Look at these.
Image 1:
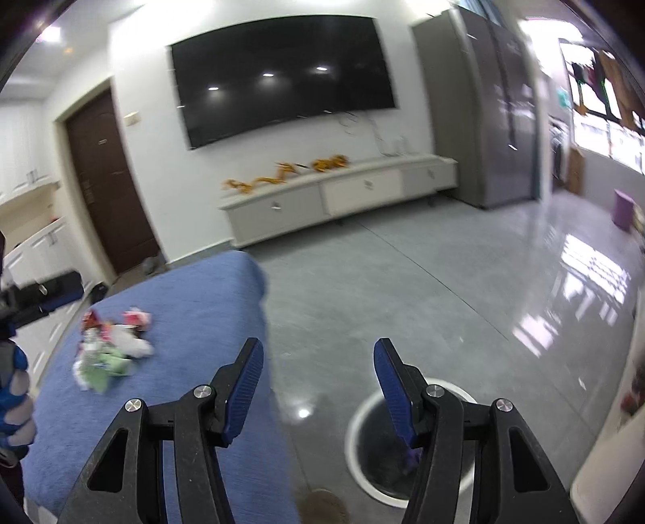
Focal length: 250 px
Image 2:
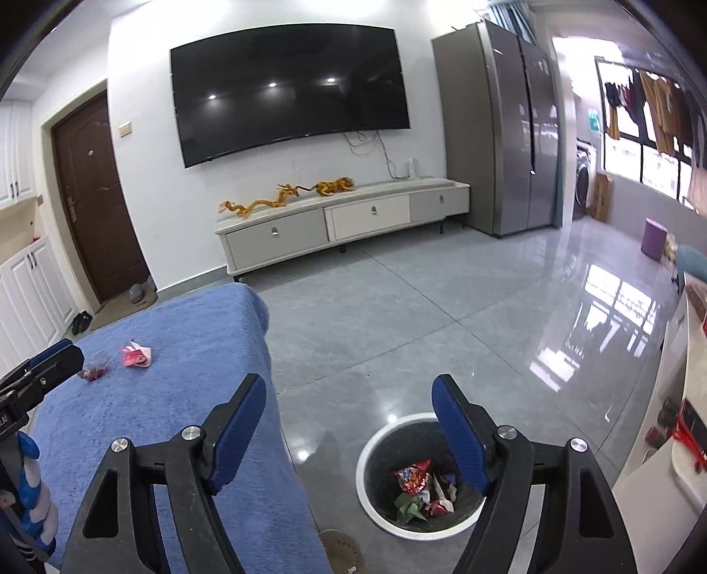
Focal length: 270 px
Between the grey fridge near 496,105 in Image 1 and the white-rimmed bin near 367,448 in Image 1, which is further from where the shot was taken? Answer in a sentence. I think the grey fridge.
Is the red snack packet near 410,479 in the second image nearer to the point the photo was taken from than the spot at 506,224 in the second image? yep
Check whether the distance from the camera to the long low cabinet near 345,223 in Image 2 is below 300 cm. yep
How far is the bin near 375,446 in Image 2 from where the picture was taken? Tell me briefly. Maybe 44.1 cm.
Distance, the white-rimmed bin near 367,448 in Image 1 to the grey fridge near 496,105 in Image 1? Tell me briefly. Approximately 221.5 cm.
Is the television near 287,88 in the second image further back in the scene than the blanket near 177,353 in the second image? yep
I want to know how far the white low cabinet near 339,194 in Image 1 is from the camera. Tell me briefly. About 155.9 cm.
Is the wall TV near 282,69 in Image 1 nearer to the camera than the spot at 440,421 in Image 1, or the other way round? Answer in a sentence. The nearer one is the spot at 440,421 in Image 1.
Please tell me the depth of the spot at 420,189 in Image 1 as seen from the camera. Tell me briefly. Close to 170.6 cm.
